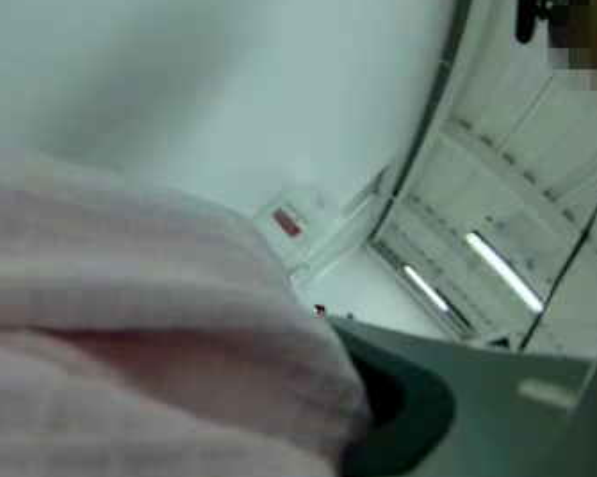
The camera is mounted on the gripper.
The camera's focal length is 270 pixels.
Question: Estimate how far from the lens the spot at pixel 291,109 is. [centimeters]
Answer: approximately 96.2 cm

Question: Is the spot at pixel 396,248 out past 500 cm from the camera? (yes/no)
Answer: yes

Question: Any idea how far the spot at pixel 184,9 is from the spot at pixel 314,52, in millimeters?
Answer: approximately 524 mm

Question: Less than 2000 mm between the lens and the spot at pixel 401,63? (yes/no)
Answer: yes

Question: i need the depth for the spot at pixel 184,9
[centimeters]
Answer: approximately 41.4 cm

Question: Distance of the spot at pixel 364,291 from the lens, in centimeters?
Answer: approximately 705.5 cm

